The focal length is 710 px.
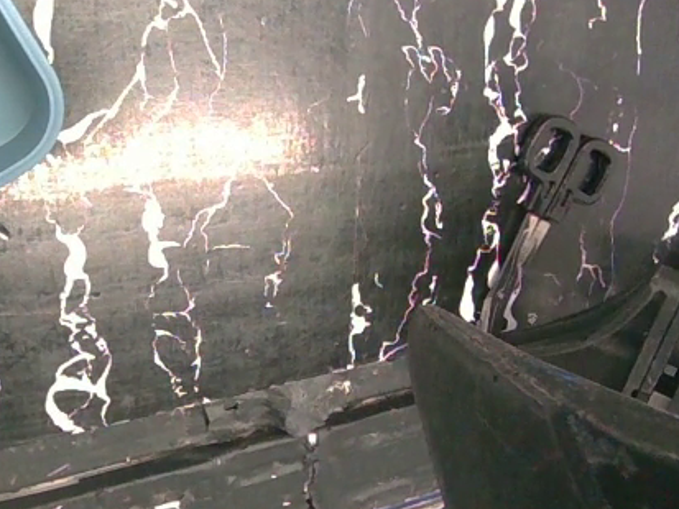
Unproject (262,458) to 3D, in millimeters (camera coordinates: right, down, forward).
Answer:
(-39, 100, 348)

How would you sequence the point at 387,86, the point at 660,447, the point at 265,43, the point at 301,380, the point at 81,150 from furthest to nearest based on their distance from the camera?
the point at 301,380 → the point at 387,86 → the point at 265,43 → the point at 81,150 → the point at 660,447

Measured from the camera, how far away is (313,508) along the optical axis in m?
0.374

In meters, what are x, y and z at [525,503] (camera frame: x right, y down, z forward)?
(0.025, 0.034, 0.104)

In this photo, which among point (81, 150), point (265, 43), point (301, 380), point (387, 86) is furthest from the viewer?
point (301, 380)

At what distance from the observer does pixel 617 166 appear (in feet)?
1.289

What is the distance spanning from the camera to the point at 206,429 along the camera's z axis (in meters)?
0.325

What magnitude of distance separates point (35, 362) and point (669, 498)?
245mm

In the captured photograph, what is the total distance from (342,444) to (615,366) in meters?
0.131

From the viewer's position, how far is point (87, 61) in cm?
24.0

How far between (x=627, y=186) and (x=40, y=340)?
0.308 m

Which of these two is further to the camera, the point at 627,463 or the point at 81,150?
the point at 81,150

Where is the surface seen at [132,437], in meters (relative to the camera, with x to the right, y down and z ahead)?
(-0.091, 0.081, 0.303)

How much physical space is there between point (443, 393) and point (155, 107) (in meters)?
0.171

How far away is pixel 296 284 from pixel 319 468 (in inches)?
4.22

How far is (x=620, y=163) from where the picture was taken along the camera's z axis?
397 mm

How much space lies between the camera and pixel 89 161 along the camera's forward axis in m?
0.252

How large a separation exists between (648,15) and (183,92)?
0.784 feet

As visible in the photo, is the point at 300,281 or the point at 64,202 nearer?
the point at 64,202

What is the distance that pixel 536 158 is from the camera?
362 millimetres

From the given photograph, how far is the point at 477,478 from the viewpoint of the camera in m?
0.120

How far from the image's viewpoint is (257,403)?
1.099 ft
